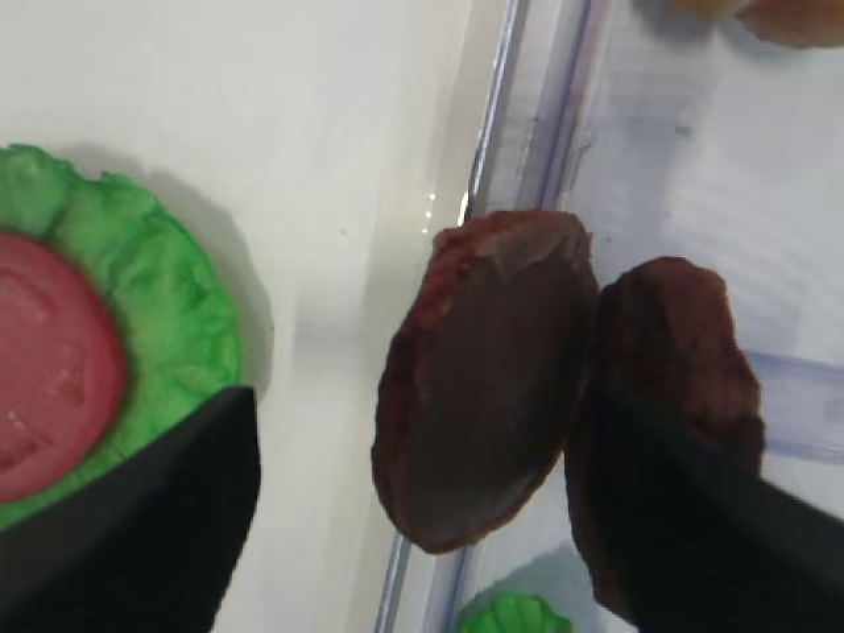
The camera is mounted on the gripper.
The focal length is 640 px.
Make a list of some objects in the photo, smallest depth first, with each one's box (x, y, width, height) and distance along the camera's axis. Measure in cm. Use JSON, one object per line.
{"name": "red toy tomato slice", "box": [0, 232, 127, 270], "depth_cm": 18.2}
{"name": "green toy vegetable", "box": [0, 145, 241, 384], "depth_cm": 18.9}
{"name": "clear plastic container", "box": [388, 0, 456, 633], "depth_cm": 20.5}

